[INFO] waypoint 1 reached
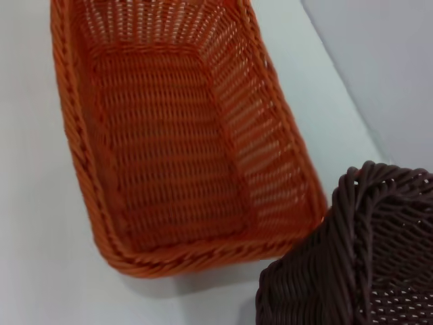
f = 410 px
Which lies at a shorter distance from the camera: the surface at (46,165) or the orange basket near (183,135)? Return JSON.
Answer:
{"value": "surface at (46,165)"}
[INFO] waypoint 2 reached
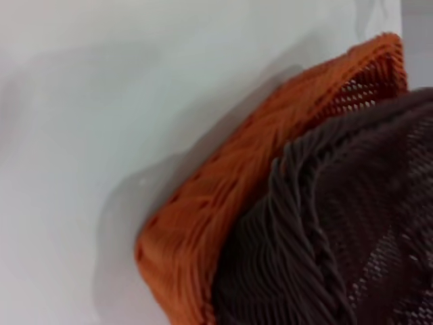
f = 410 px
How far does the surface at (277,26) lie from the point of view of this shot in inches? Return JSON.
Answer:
{"value_in": 11.9}
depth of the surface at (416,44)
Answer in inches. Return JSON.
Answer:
{"value_in": 28.7}
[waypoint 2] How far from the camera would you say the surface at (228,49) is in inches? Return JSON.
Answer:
{"value_in": 10.4}
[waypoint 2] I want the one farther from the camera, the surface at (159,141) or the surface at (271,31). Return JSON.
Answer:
{"value": "surface at (271,31)"}
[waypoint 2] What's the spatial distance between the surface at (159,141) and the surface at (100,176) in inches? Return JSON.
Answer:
{"value_in": 1.6}
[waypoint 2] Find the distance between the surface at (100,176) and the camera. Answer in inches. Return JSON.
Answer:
{"value_in": 8.1}
